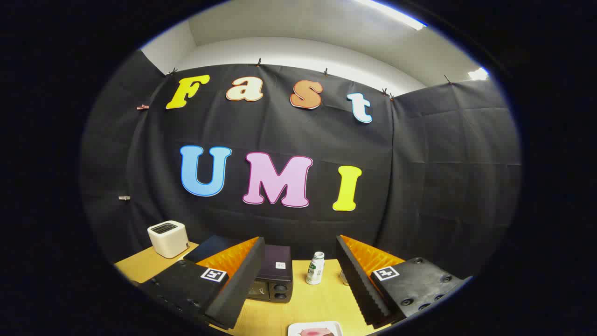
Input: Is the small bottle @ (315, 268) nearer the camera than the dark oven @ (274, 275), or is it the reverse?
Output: The dark oven
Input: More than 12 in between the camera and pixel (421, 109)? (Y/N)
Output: Y
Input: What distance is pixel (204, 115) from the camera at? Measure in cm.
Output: Roughly 71.7 cm
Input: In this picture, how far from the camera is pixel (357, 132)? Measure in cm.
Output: Roughly 93.8 cm
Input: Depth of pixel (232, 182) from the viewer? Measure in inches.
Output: Roughly 29.8 in
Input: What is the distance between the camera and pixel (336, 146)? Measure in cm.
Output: Roughly 90.0 cm
